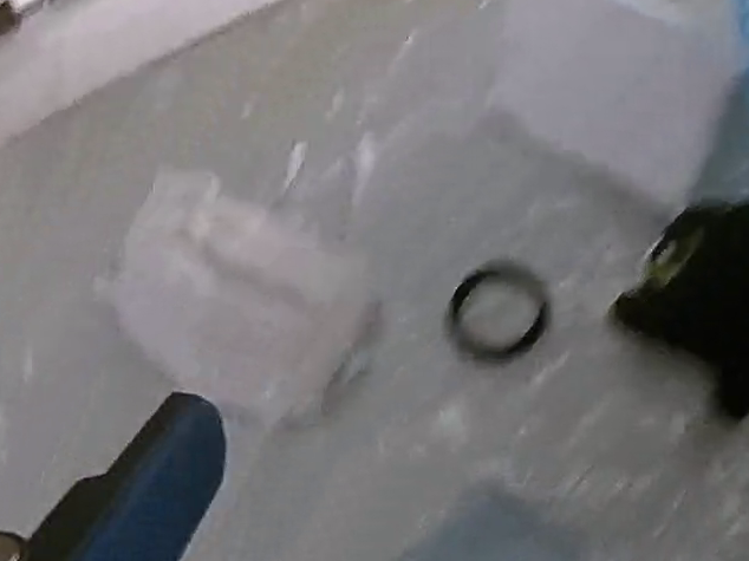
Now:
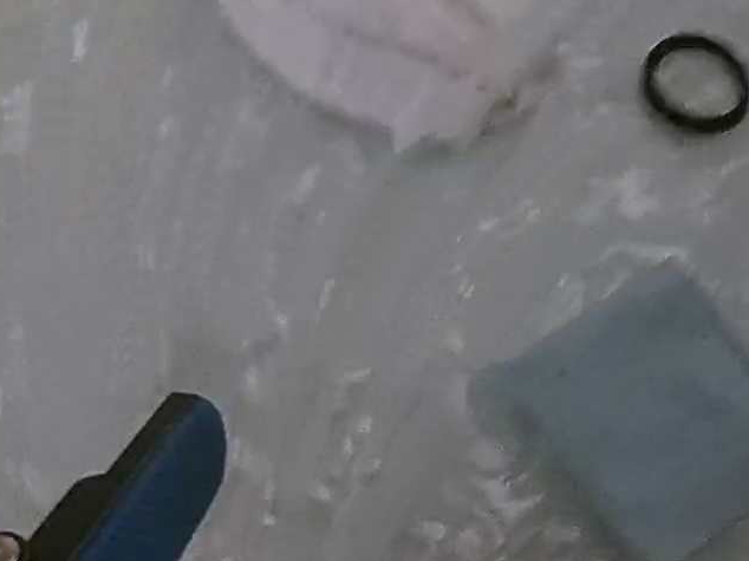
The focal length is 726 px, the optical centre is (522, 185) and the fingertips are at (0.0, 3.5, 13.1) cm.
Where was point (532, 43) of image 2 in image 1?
[352, 317]
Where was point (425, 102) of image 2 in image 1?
[280, 385]
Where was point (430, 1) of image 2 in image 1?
[268, 301]
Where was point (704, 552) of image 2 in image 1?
out of view
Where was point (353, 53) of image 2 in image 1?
[221, 352]
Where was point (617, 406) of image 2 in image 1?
out of view
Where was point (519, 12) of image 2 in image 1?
[338, 292]
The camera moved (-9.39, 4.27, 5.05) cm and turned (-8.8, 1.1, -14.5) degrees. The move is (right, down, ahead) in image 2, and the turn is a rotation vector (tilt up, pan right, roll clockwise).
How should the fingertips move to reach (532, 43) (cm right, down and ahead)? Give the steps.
Match in image 1: (352, 317)
Lens distortion: small
Without the rotation = (352, 317) rotated by (8.8, -1.1, 14.5) degrees = (326, 158)
Disparity in x = 326 − 532 = -206 px
Pixels from centre = 326 − 522 = -196 px
Depth = (focal length × move right − pixels from centre × move ahead) ÷ disparity = (726 × (-9.39) − (-196) × 5.05) ÷ (-206) = (-6817.14 − (-989.8)) ÷ (-206) = -5827.34 ÷ (-206) = 28.3 cm
Right of the camera = (x − centre x) × depth ÷ focal length = (532 − 522) × 28.3 ÷ 726 = 0.4 cm
Down from the camera = (y − centre y) × depth ÷ focal length = (43 − 185) × 28.3 ÷ 726 = -5.5 cm
Offset = (right, down, depth) − fingertips = (0.4, -5.5, 28.3) − (0.0, 3.5, 13.1) = (0.4, -9.0, 15.2) cm
Would the fingertips close on that exact spot? no
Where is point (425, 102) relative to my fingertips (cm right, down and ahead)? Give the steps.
Match in image 1: (280, 385)
Lens distortion: too large to triangulate
Estimated depth ≈ 25.9 cm
Right of the camera = (x − centre x) × depth ÷ focal length = (425 − 522) × 25.9 ÷ 726 = -3.5 cm
Down from the camera = (y − centre y) × depth ÷ focal length = (102 − 185) × 25.9 ÷ 726 = -3.0 cm
Offset = (right, down, depth) − fingertips = (-3.5, -3.0, 25.9) − (0.0, 3.5, 13.1) = (-3.5, -6.5, 12.8) cm
Would the fingertips close on that exact spot? no
